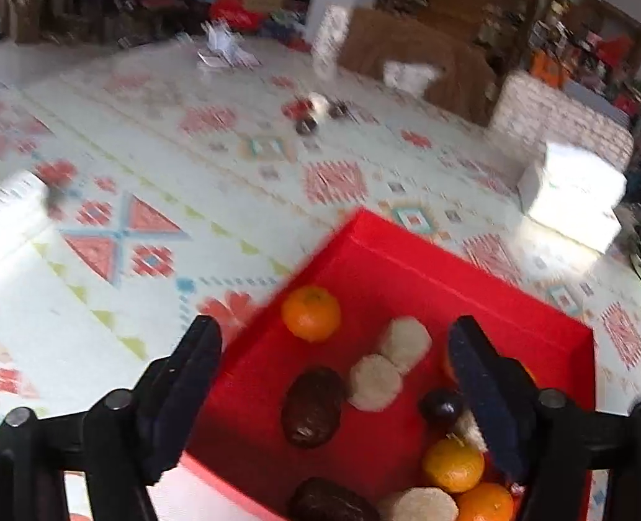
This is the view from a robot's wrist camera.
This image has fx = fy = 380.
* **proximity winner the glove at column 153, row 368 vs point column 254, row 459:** not in view
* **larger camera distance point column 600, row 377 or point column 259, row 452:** point column 600, row 377
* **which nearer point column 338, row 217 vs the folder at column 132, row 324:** not in frame
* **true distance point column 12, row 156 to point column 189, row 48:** 19 inches
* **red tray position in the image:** column 540, row 310
